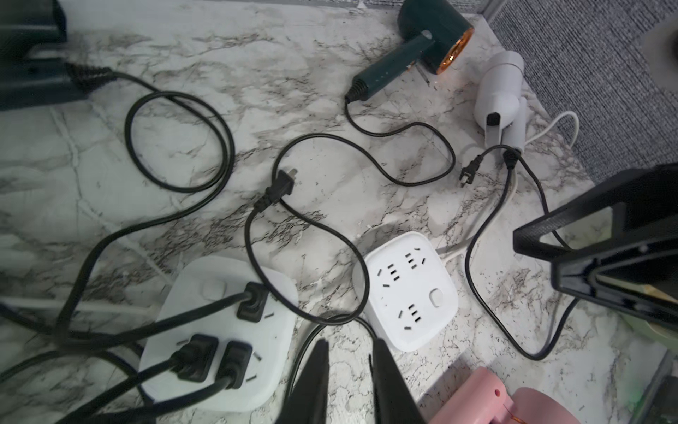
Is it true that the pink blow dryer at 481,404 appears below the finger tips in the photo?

yes

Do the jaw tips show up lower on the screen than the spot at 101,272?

yes

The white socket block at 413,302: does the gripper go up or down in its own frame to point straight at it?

down

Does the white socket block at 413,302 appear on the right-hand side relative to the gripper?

yes

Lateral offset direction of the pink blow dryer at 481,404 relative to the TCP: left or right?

right

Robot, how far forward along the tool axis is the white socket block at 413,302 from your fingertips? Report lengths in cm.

11

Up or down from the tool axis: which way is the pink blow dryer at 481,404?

down

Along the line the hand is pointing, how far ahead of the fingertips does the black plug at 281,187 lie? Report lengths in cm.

16

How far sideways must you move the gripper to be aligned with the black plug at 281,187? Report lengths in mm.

64 left

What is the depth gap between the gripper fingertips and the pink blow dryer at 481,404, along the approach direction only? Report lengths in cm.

6

